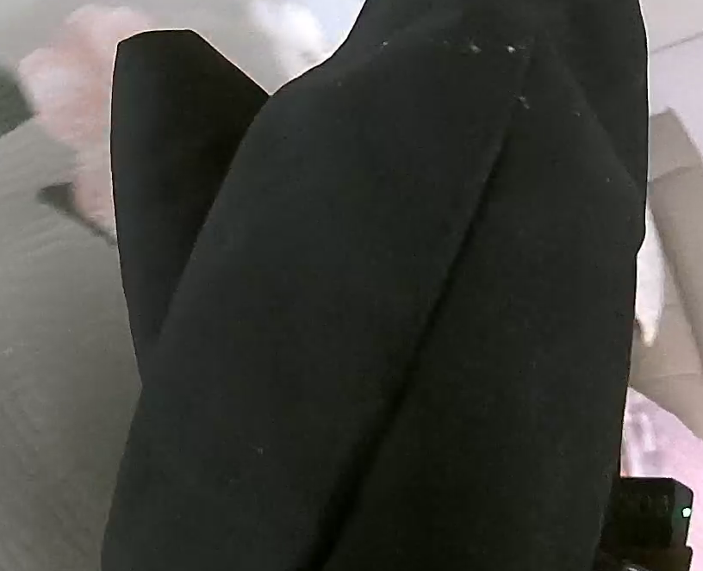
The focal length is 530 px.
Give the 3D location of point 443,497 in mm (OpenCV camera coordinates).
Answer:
(13, 29, 68)

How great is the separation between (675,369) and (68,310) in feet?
4.940

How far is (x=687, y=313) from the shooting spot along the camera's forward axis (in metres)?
1.375

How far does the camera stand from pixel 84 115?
0.891 ft

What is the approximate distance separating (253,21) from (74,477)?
455 millimetres

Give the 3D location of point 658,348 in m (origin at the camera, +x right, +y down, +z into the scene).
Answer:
(0.878, 0.158, 1.332)

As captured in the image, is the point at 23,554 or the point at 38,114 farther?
the point at 38,114

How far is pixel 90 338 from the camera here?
233 millimetres

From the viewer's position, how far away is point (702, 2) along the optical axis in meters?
1.756

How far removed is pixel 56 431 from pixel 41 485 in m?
0.025

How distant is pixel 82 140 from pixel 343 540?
27.6 cm

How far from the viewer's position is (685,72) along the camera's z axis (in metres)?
1.924

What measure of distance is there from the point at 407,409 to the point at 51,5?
345mm

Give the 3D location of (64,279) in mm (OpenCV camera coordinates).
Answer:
(-138, -6, 231)

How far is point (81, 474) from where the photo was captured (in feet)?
0.666

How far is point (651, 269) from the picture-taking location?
1184 millimetres

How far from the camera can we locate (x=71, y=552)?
0.183m

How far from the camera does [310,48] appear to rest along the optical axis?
23.09 inches
